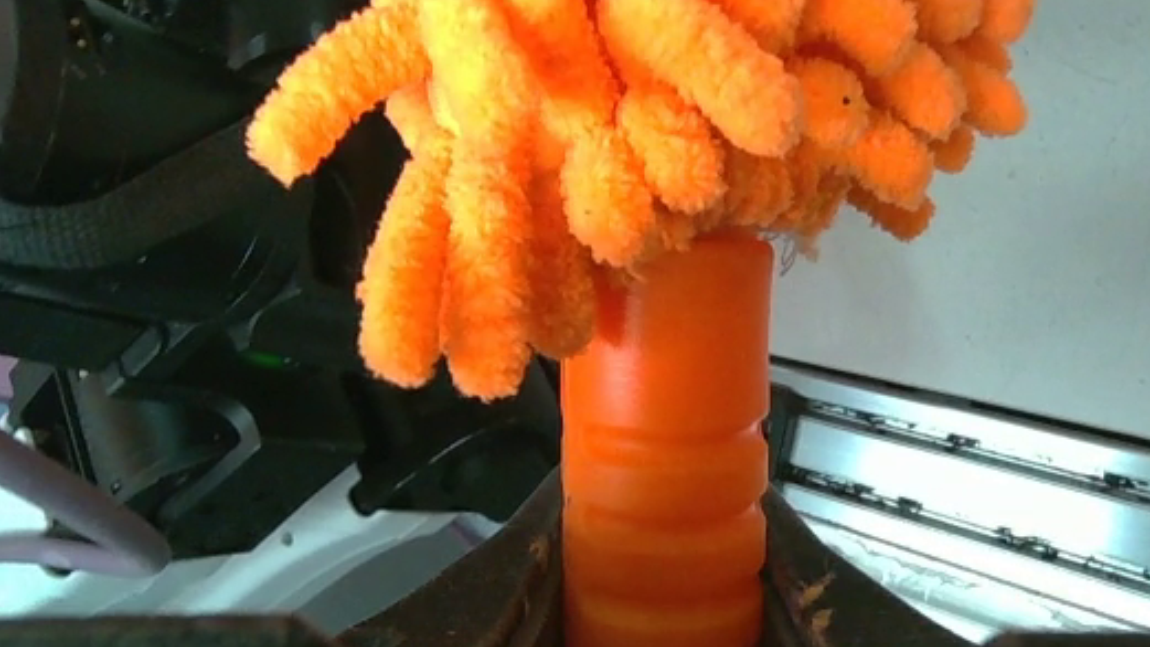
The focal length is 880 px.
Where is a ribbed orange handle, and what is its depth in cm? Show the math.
Position in the image: (667, 389)
Endpoints: (566, 569), (758, 574)
Size in pixels = sqrt((758 - 566)^2 + (574 - 569)^2) = 192 px
Real size ≈ 2.2 cm
Distance = focal length * real size / size in pixels = 880 * 2.2 / 192 = 10.1 cm
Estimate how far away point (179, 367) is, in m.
0.204
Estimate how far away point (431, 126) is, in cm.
8.6
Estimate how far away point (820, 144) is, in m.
0.087
